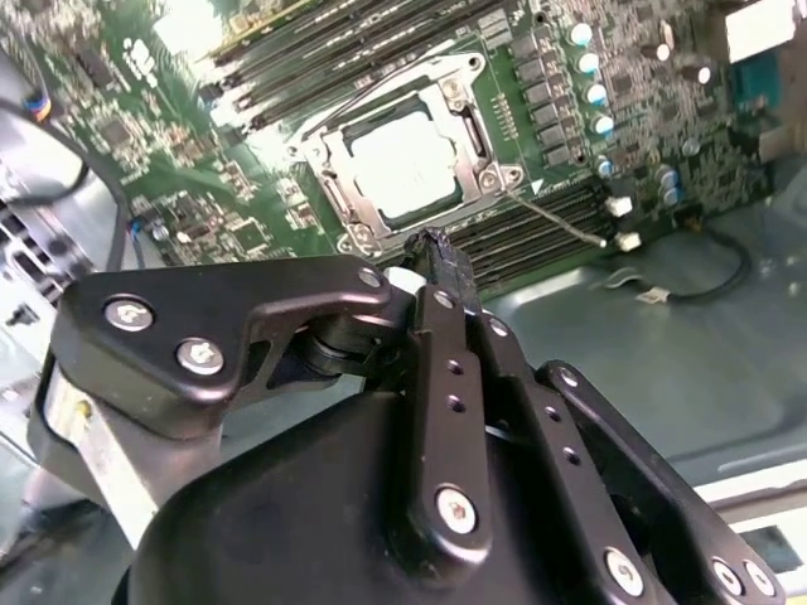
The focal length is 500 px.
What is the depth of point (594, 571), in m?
0.064
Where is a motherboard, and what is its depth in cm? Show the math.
Position in the image: (265, 129)
Edges: (86, 146), (757, 146)
Apparent span = 757 - 86 = 671 px
Real span ≈ 31.9 cm
Distance = focal length · real span / apparent span = 500 · 31.9 / 671 = 23.8 cm
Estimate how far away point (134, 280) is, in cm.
8.0
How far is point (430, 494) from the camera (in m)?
0.065
